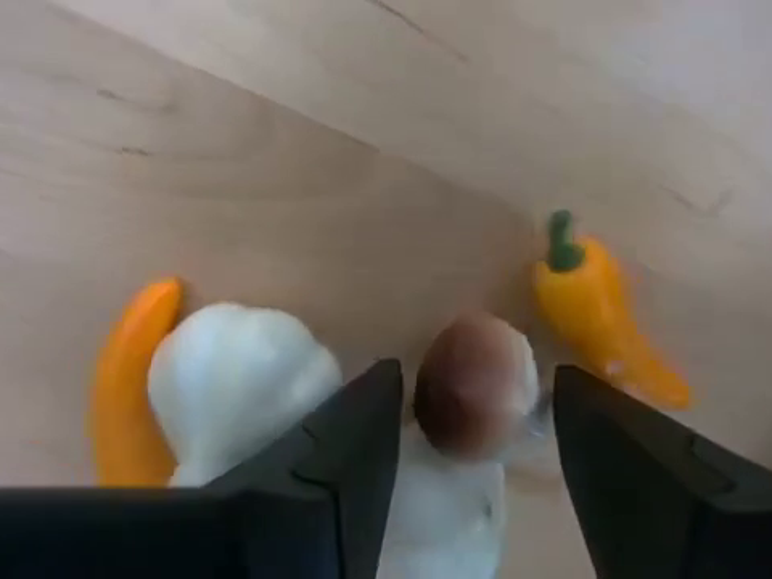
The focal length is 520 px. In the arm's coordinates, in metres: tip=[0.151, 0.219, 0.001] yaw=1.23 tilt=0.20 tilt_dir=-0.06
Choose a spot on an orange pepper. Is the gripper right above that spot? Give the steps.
Orange pepper: at (579, 282)
Going straight down, the gripper lands at: (482, 382)
Gap right in the image ≈ 0.015 m
Gap up in the image ≈ 0.027 m
Image right, in the arm's axes = (cos(yaw), sin(yaw)) = (cos(1.23), sin(1.23)) = (0.334, 0.942)
Image up, in the arm's axes = (-sin(yaw), cos(yaw)) = (-0.942, 0.334)
Move = gap right × image right + gap up × image up = 0.015 × (0.334, 0.942) + 0.027 × (-0.942, 0.334) = (-0.020, 0.023) m
Goal = tip + move = (0.151, 0.219) + (-0.020, 0.023) = (0.131, 0.242) m
Distance to move = √((-0.020)² + 0.023²) = 0.030 m
Lined up (within 0.02 m)? 0.030 ≥ 0.02, so no
